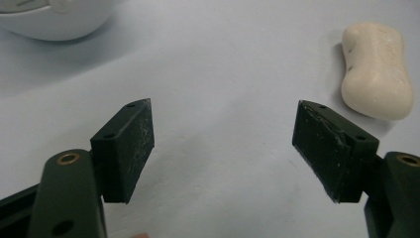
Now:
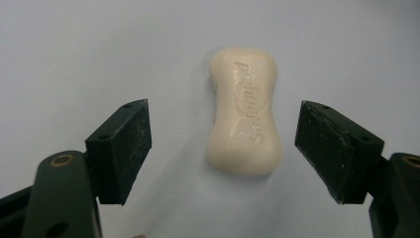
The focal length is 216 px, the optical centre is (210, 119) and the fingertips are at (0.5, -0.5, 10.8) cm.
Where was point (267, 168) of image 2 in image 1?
[404, 109]
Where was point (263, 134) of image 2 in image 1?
[404, 80]
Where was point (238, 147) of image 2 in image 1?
[384, 83]
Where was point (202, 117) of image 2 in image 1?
[329, 71]
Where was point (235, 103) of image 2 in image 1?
[379, 54]
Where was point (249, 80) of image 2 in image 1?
[388, 42]
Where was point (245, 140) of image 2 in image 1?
[390, 80]
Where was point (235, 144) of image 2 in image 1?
[381, 81]
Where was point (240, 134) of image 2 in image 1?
[385, 75]
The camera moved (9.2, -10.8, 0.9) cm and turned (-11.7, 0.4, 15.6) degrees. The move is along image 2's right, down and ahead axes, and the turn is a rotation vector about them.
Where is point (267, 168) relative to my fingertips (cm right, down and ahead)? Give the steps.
In image 1: (404, 109)
Lens distortion: small
With the camera's turn undone = (404, 109) rotated by (11.7, -0.4, -15.6) degrees = (396, 9)
Parallax in y = 9 - 168 = -159 px
Pixels from centre = 9 - 119 = -110 px
Depth = (focal length * move down - pixels from centre * move ahead) / parallax = (216 * (-10.8) - (-110) * 0.9) / (-159) = (-2332.8 - (-99)) / (-159) = -2233.8 / (-159) = 14.0 cm
Right of the camera = (x - centre x) * depth / focal length = (267 - 210) * 14.0 / 216 = 3.7 cm
Down from the camera = (y - centre y) * depth / focal length = (168 - 119) * 14.0 / 216 = 3.2 cm
From the fingertips = (right, down, depth) - fingertips = (3.7, 3.2, 14.0) - (0.5, -0.5, 10.8) = (3.2, 3.7, 3.2) cm
Is that point where the fingertips would close? no
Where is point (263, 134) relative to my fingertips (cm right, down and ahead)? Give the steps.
In image 1: (404, 80)
Lens distortion: small
With the camera's turn undone = (404, 80) rotated by (11.7, -0.4, -15.6) degrees = (393, -24)
Parallax in y = -24 - 134 = -158 px
Pixels from centre = -24 - 119 = -143 px
Depth = (focal length * move down - pixels from centre * move ahead) / parallax = (216 * (-10.8) - (-143) * 0.9) / (-158) = (-2332.8 - (-128.7)) / (-158) = -2204.1 / (-158) = 13.9 cm
Right of the camera = (x - centre x) * depth / focal length = (263 - 210) * 13.9 / 216 = 3.4 cm
Down from the camera = (y - centre y) * depth / focal length = (134 - 119) * 13.9 / 216 = 1.0 cm
From the fingertips = (right, down, depth) - fingertips = (3.4, 1.0, 13.9) - (0.5, -0.5, 10.8) = (2.9, 1.5, 3.1) cm
Is that point where the fingertips would close? no
